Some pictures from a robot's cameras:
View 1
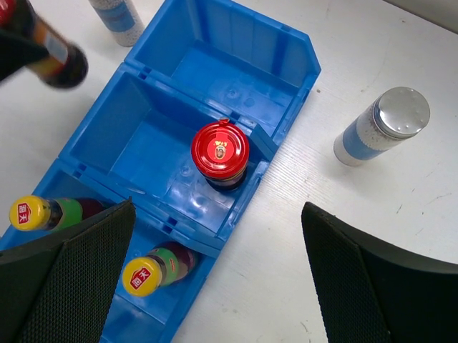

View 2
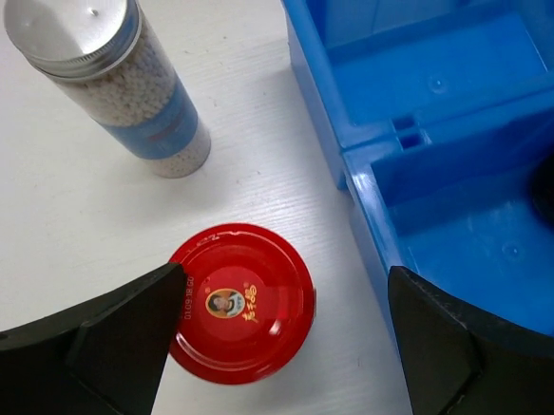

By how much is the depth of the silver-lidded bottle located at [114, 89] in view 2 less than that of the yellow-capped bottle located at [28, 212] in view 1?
67 millimeters

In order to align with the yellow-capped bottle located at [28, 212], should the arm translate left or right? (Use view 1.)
Left

